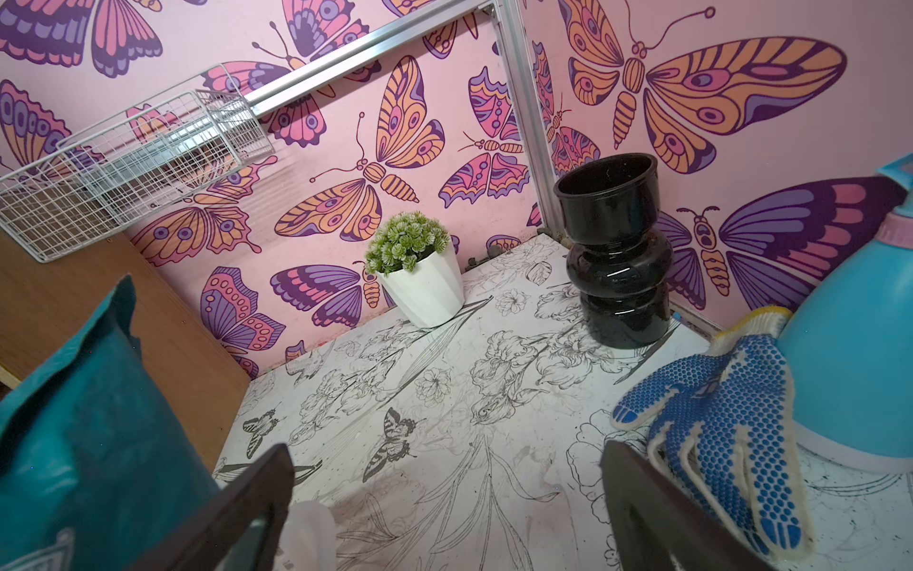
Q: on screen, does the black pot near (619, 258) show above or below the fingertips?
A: In the image, the black pot near (619, 258) is above the fingertips.
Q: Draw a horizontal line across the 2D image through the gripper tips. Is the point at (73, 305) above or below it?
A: In the 2D image, the point at (73, 305) is above the gripper tips.
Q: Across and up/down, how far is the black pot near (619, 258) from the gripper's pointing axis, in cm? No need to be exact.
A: Go 17cm right and 4cm down.
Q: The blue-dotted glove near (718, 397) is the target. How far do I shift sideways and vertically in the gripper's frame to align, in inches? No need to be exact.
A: Move the gripper 8in right and 4in down.
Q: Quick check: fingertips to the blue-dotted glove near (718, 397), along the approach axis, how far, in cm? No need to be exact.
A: 12cm along the approach axis.
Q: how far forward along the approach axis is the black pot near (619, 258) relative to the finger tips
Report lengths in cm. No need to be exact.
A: 24cm in the pointing direction.
